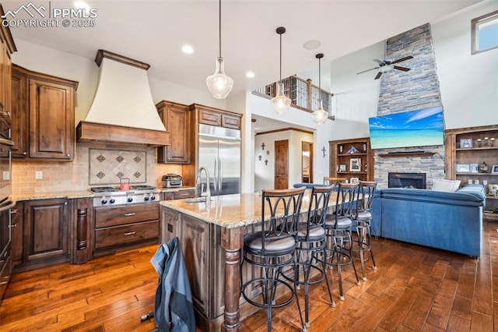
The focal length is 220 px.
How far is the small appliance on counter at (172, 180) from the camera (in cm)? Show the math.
Opposite edges: (161, 180), (182, 180)
Real size ~ 38.9 cm
Apparent size = 182 - 161 = 21 px
Distance = focal length * real size / apparent size = 220 * 38.9 / 21 = 407.5 cm
